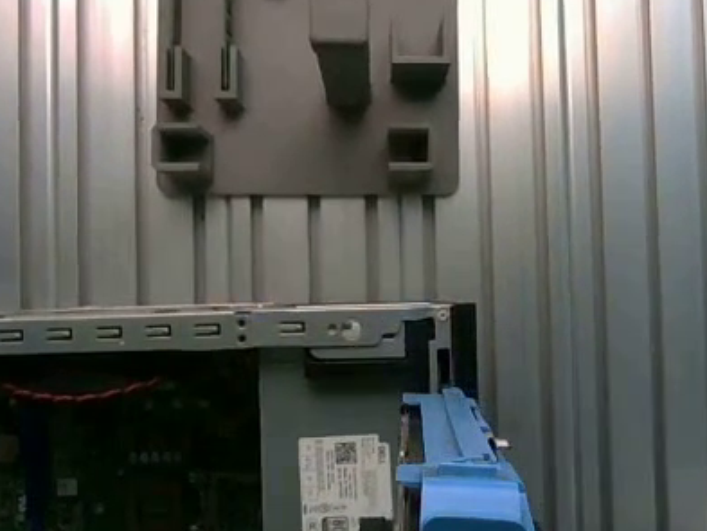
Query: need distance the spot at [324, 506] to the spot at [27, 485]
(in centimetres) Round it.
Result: roughly 25 cm
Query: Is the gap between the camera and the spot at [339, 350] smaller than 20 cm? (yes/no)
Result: no
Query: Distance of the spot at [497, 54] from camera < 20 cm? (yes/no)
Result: no
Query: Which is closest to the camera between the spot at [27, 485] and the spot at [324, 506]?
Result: the spot at [324, 506]
